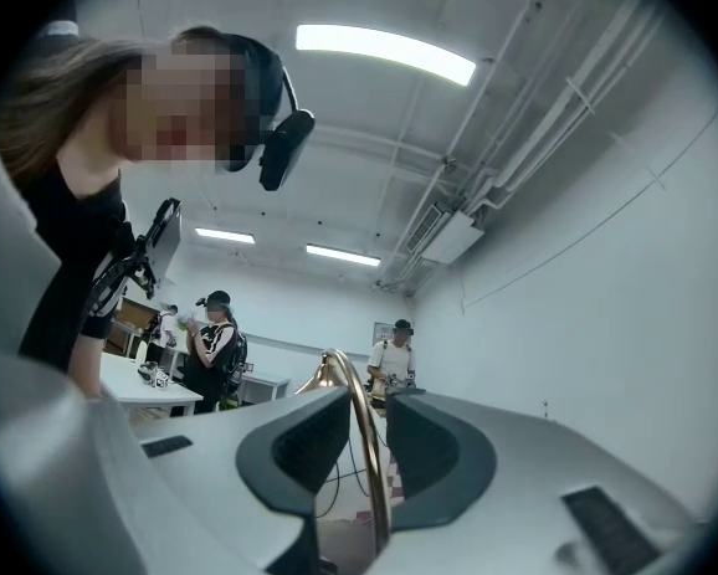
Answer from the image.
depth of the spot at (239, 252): 3.4m
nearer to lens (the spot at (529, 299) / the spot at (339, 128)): The spot at (529, 299)
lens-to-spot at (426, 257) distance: 2.6m
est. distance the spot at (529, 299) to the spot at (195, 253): 6.0m
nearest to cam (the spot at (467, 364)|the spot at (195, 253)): The spot at (467, 364)
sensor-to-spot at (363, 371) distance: 3.5m
